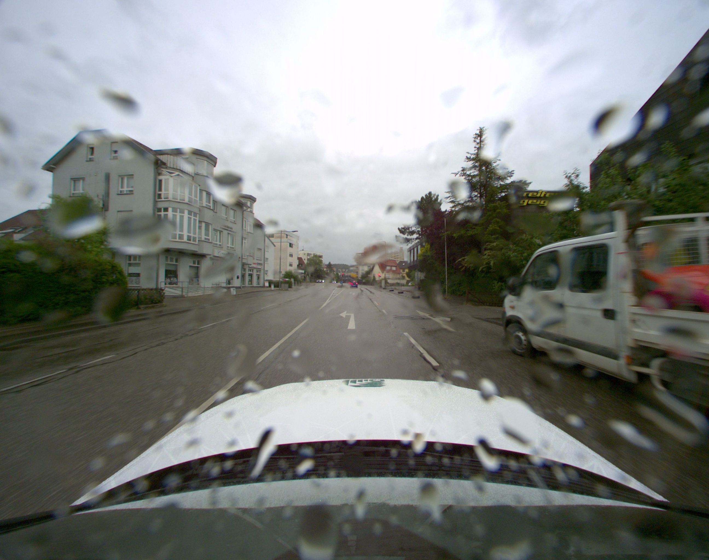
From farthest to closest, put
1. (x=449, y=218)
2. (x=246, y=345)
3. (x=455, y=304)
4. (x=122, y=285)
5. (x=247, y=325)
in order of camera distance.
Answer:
(x=449, y=218)
(x=455, y=304)
(x=122, y=285)
(x=247, y=325)
(x=246, y=345)

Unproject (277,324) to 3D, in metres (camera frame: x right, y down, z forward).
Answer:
(-2.87, 1.58, 9.27)

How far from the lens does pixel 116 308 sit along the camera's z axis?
11.4m

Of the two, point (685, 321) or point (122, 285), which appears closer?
point (685, 321)

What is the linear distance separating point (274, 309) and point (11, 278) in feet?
27.9

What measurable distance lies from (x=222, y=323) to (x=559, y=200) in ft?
42.7

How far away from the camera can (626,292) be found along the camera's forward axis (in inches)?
122

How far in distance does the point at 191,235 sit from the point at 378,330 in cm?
1987

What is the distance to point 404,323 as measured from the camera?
9.12 metres

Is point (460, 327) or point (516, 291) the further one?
point (460, 327)

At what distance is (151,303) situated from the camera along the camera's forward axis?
1379cm

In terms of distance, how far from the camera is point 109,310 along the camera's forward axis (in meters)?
11.3

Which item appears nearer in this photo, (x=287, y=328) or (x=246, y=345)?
(x=246, y=345)

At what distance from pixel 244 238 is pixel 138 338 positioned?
2818 cm

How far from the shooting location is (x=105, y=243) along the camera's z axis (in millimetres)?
15300

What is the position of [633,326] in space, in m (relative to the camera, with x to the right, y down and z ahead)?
(3.14, 0.54, 3.04)

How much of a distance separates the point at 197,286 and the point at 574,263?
27230 millimetres

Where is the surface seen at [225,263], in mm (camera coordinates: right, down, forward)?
(-14202, -1532, 28173)

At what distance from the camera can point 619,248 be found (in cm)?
311

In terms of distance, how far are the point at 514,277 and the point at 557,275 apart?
993 mm

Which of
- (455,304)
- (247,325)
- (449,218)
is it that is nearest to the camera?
(247,325)

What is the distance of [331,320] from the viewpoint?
10.0 m

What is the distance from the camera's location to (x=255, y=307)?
14.7 meters
